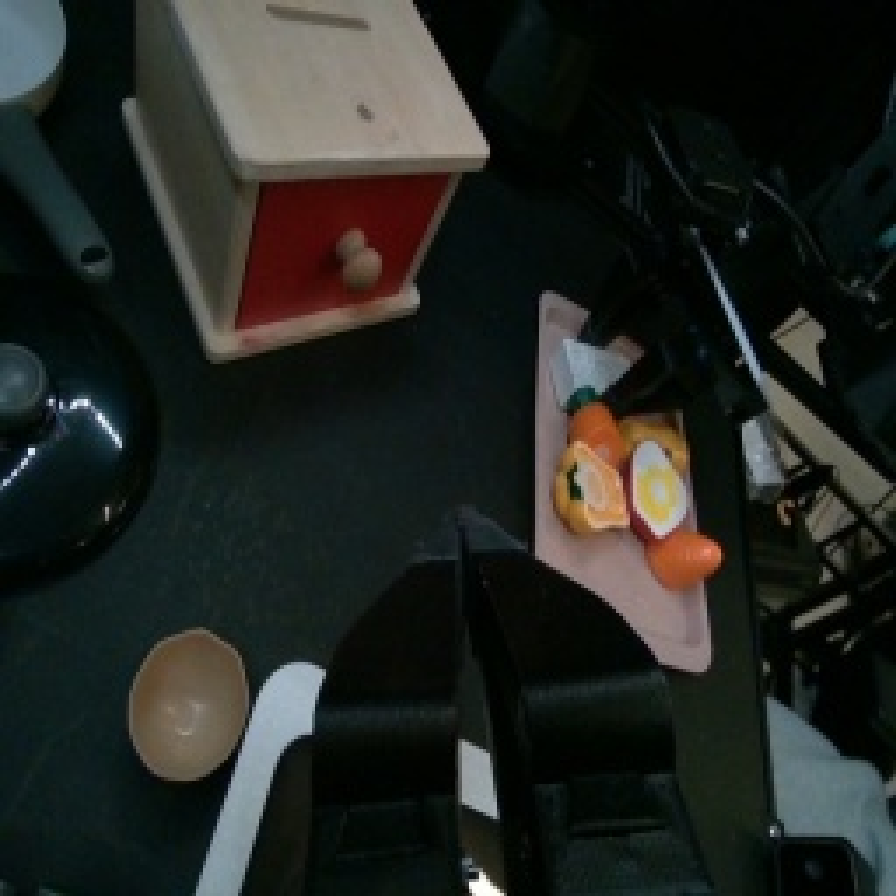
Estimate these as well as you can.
Operator: What's the camera depth reading for the pink tray?
Robot: Close to 366 millimeters.
Operator: Before the grasp: does the carrot at pixel (680, 561) fit within a 77 millimeters grip aperture? (yes/no)
Robot: Yes.
Operator: i need the depth for the carrot at pixel (680, 561)
Robot: Close to 376 millimeters.
